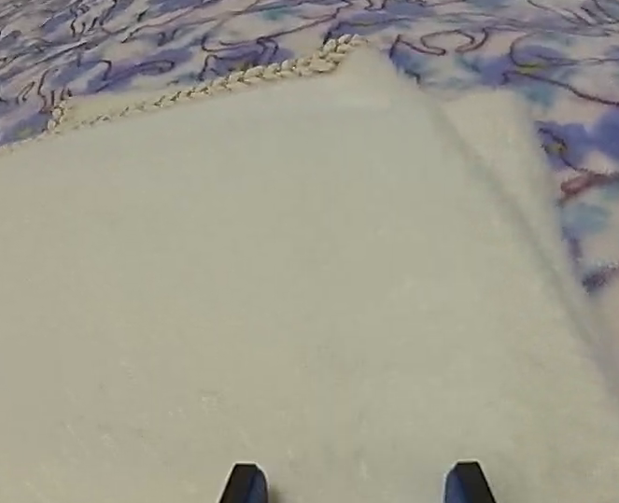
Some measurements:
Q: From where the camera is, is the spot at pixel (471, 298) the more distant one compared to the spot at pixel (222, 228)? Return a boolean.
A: False
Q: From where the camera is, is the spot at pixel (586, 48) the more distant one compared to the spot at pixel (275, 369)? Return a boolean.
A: True
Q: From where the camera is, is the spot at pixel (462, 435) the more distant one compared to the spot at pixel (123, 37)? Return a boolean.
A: False
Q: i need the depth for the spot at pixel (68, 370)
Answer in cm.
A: 15.1cm
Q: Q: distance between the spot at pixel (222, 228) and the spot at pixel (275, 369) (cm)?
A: 6.3cm
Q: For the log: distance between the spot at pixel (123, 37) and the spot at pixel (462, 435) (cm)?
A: 46.6cm
